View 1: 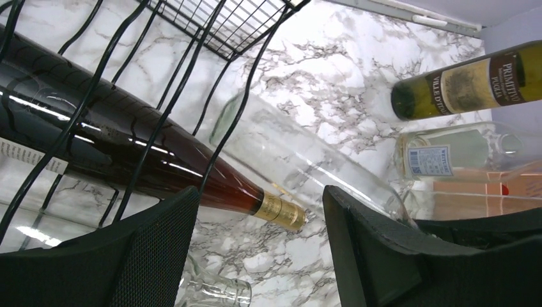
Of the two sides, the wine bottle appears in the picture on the right.
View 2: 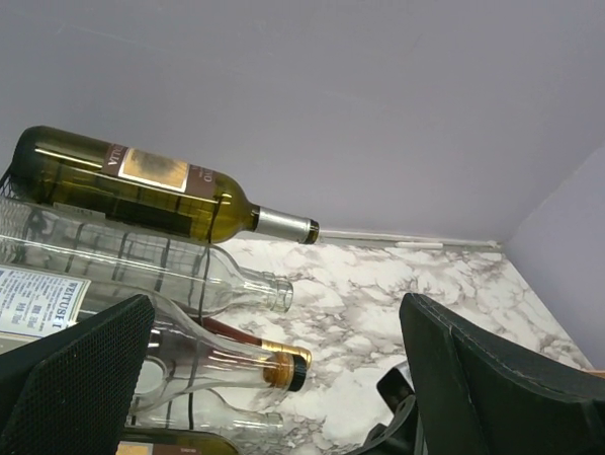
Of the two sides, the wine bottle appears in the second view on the left.
